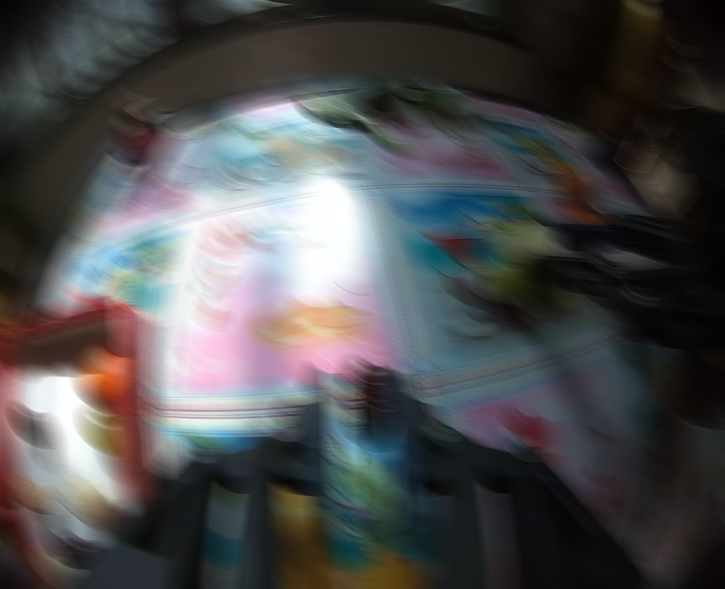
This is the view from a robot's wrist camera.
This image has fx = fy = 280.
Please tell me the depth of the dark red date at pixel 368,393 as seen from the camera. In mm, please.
113 mm

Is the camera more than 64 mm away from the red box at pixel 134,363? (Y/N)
Y

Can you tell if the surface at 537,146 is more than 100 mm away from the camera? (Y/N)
Y

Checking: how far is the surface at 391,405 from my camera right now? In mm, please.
110 mm

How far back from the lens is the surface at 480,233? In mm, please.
176 mm

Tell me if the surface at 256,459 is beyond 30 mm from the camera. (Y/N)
Y

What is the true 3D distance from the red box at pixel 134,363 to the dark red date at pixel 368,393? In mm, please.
125 mm

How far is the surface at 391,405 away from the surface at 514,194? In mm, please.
205 mm

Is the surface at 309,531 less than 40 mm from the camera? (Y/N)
N

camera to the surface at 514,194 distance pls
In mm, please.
201 mm

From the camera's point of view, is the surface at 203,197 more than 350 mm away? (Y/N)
N

